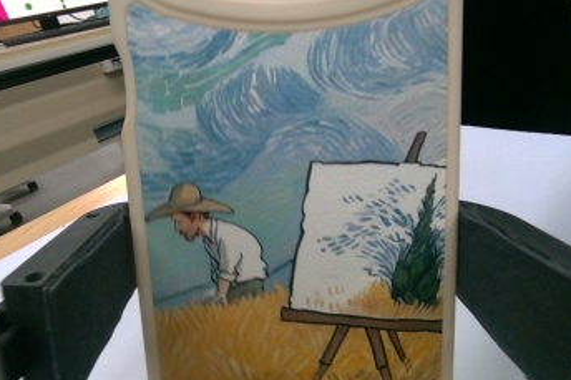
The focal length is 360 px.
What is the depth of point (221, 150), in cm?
8.0
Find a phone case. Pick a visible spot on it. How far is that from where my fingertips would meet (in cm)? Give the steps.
Where the fingertips would meet: at (282, 221), depth ≈ 11.4 cm
Phone case: at (291, 135), depth ≈ 7.9 cm
Ahead = object depth − fingertip depth = 7.9 − 11.4 = -3.5 cm
Right of the fingertips ≈ -0.1 cm
Down from the fingertips ≈ -2.1 cm
Distance = √(ahead² + right² + down²) = √((-3.5)² + (-0.1)² + (-2.1)²) = 4.1 cm
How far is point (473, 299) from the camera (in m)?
0.079
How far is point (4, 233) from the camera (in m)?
1.652
